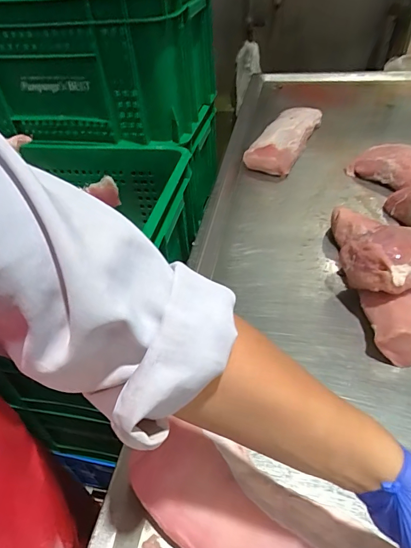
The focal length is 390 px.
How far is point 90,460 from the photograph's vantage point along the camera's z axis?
1.05m

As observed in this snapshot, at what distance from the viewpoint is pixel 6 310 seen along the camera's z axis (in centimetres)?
22.8

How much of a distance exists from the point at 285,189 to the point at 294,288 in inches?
16.21

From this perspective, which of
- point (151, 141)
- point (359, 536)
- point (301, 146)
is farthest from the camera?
point (301, 146)

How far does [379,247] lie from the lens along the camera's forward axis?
0.63m

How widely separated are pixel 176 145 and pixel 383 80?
4.396ft

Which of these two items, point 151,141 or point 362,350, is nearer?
point 362,350

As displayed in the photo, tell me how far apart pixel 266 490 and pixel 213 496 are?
58 millimetres

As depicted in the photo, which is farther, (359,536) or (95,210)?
(359,536)

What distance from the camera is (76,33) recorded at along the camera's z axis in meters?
0.70

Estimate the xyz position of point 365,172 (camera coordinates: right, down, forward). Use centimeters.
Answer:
(41.7, -26.2, 104.6)

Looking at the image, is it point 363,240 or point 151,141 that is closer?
point 363,240

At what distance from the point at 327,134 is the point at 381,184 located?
1.145 ft

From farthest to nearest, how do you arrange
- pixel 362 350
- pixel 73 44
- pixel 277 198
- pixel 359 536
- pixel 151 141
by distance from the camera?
pixel 277 198, pixel 151 141, pixel 73 44, pixel 362 350, pixel 359 536

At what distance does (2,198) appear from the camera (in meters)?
0.22

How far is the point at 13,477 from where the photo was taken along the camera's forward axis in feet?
0.95

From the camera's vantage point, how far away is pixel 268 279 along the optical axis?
0.75 metres

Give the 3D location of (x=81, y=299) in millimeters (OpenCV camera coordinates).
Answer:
(-73, 15, 224)

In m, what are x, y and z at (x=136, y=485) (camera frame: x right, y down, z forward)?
(-0.078, 0.239, 0.419)

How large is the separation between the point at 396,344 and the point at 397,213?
1.351 feet

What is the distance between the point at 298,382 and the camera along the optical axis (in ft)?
0.92

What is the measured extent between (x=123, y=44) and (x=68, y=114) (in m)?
0.19

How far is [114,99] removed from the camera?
77.4cm
